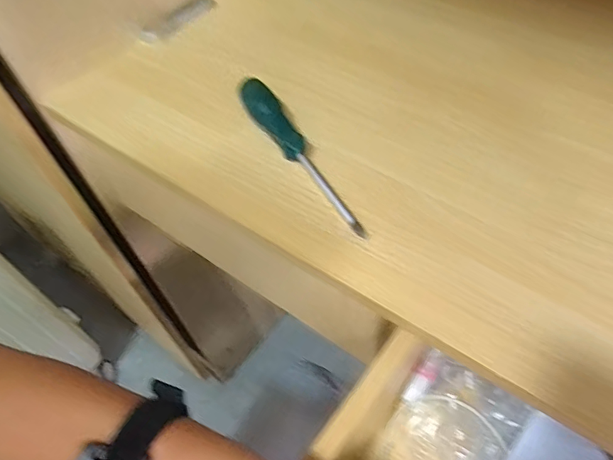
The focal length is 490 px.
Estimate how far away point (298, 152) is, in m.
0.388
